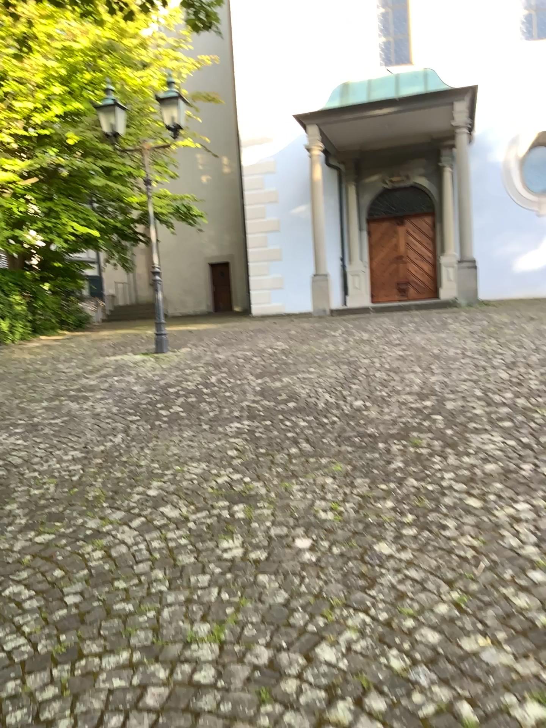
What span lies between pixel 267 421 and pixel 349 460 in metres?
1.10

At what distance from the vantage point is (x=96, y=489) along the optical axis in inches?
135

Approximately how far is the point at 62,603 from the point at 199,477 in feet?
4.18

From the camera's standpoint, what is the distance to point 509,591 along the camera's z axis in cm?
204

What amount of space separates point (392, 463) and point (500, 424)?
88cm

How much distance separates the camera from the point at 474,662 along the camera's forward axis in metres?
1.71

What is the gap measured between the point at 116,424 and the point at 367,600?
3231mm

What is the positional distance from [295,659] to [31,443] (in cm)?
321

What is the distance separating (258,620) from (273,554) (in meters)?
0.45

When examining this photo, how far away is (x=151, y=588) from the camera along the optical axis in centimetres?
230

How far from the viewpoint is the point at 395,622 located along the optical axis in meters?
1.92

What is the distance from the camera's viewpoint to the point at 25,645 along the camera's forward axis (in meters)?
2.01

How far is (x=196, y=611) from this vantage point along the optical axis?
2.11 metres

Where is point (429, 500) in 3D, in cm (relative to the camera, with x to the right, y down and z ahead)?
(73, 67, 280)

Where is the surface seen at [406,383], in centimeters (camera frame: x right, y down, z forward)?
(109, 23, 490)

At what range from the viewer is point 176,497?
3.19 meters

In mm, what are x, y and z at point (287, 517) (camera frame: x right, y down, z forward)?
(71, 744, 2789)

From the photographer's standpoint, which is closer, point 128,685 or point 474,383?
point 128,685

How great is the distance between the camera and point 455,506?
2713mm
